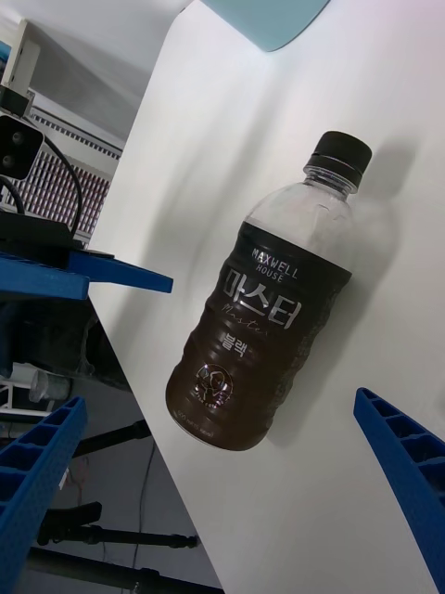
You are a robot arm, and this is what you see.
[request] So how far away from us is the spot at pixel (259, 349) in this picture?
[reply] Roughly 0.192 m.
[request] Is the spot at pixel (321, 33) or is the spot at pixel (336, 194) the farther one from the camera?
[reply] The spot at pixel (321, 33).
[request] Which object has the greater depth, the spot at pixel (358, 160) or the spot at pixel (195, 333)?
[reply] The spot at pixel (195, 333).
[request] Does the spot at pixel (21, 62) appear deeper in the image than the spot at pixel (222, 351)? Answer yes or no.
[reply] Yes.
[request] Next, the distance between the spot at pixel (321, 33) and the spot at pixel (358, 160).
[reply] Roughly 0.201 m.
